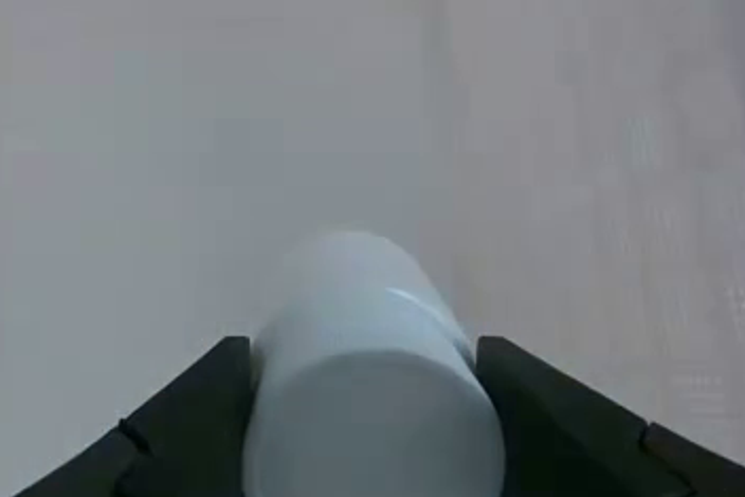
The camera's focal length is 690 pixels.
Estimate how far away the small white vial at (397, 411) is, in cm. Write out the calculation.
Actual size ≈ 3.3 cm
Edges: (254, 399), (498, 420)
Size in the image = √((498 - 254)² + (420 - 399)²) = 245 px
Depth = focal length × actual size / size in the image = 690 × 3.3 / 245 = 9.3 cm
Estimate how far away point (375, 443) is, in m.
0.091
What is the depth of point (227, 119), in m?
0.311
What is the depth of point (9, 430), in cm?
28.6
